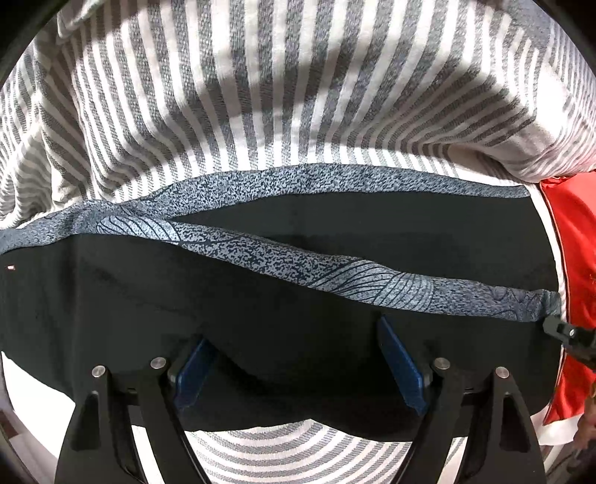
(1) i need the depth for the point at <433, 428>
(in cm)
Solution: Depth: 4.2cm.
